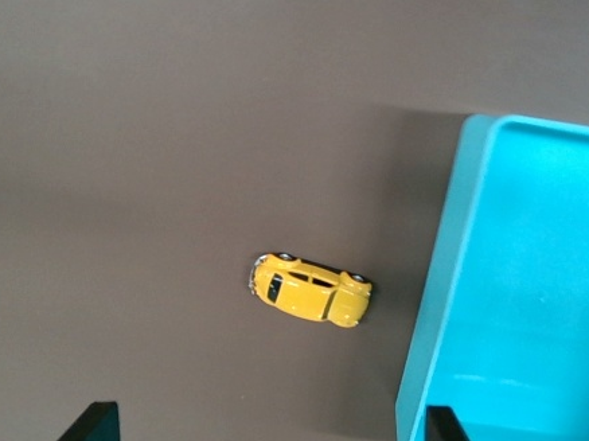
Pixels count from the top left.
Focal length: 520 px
Prompt: how big is the car lengthwise
Reply in plain English.
Response: The true length of the car, not its pixel size, is 11.0 cm.

Prompt: Is the car more than 8.4 cm wide, edge to edge?
Response: No.

